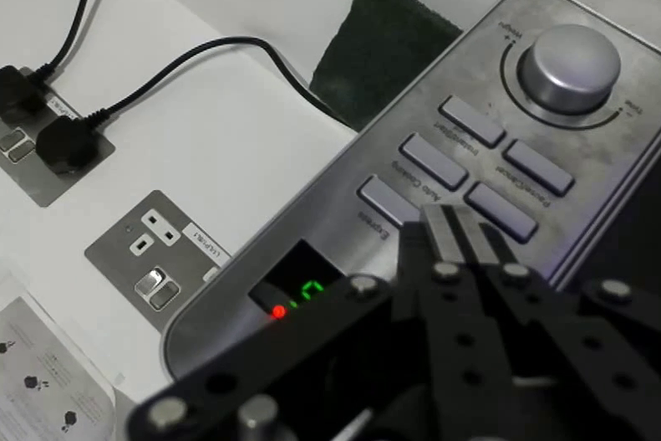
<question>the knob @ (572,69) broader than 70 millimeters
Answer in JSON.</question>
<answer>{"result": false}</answer>
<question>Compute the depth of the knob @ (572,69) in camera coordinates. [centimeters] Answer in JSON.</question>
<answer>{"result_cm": 19.6}</answer>
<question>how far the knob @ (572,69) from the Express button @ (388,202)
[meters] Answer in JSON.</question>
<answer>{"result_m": 0.080}</answer>
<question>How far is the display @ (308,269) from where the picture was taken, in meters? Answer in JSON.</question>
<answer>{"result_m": 0.175}</answer>
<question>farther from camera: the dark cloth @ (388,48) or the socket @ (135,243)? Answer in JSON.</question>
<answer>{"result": "socket"}</answer>
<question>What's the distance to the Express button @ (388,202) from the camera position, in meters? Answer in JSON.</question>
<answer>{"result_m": 0.184}</answer>
